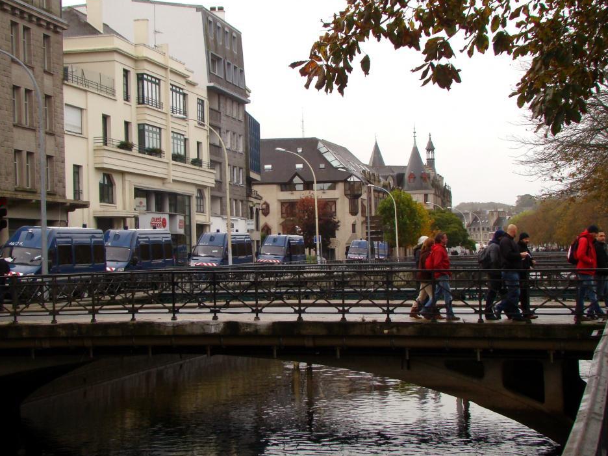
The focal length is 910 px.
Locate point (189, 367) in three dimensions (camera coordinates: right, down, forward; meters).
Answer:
(-3.99, 4.87, 31.57)

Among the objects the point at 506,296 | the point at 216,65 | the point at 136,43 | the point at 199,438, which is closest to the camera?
the point at 506,296

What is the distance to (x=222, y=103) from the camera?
237ft

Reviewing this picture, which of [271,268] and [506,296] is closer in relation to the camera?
[506,296]

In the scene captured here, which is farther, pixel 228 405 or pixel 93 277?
pixel 228 405

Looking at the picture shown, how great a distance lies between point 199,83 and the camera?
6796 cm

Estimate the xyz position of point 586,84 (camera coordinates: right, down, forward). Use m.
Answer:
(3.45, -1.76, 11.10)

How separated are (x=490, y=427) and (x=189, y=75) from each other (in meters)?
44.6

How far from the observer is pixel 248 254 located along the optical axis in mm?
50238

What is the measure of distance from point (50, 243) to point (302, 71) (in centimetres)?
2393

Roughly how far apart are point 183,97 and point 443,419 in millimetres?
42879

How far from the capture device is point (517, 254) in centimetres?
1599

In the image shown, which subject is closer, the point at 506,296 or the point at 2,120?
the point at 506,296

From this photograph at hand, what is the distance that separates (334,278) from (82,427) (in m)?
7.97

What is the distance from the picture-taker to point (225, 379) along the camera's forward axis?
3032 cm

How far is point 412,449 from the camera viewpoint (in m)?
19.3

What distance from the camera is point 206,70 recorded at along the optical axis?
68335 millimetres

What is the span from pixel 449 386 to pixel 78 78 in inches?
1466

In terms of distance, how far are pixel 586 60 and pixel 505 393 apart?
701cm

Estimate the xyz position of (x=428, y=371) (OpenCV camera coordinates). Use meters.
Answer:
(2.24, 2.58, 16.40)

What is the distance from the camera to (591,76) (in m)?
11.1

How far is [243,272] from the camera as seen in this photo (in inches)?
704

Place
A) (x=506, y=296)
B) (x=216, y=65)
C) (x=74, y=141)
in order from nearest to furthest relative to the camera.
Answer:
(x=506, y=296)
(x=74, y=141)
(x=216, y=65)
